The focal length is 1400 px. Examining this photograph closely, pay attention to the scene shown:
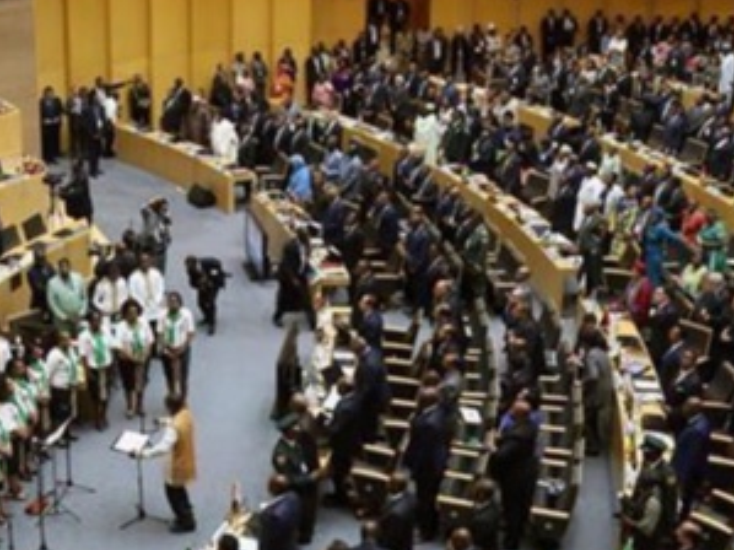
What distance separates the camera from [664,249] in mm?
16673

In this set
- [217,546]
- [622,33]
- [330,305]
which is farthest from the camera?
[622,33]

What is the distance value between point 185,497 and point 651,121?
12432 millimetres

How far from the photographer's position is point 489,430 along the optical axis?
12.8 metres

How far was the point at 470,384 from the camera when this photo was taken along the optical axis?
551 inches

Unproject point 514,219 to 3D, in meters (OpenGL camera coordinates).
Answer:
(1.85, 0.71, -18.13)

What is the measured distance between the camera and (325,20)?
29894 mm

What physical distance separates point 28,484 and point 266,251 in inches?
243

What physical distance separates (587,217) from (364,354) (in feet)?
19.8

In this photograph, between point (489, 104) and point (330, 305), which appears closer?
point (330, 305)

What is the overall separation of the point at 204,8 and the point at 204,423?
15.1 meters

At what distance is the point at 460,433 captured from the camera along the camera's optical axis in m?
12.9

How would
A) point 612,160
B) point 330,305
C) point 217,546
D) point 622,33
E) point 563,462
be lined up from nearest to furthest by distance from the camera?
1. point 217,546
2. point 563,462
3. point 330,305
4. point 612,160
5. point 622,33

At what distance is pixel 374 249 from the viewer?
1745 cm

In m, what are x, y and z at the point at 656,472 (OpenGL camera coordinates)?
(2.15, -1.48, -10.92)

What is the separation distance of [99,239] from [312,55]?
9176 mm

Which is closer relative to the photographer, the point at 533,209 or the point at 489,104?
the point at 533,209

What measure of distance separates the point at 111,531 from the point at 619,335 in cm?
558

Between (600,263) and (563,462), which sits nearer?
(563,462)

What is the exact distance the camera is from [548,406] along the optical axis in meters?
13.5

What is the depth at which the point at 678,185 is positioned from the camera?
18.0 meters

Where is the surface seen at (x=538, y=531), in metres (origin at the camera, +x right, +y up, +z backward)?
(1.39, -2.10, -11.85)

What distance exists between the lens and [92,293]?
14.4m
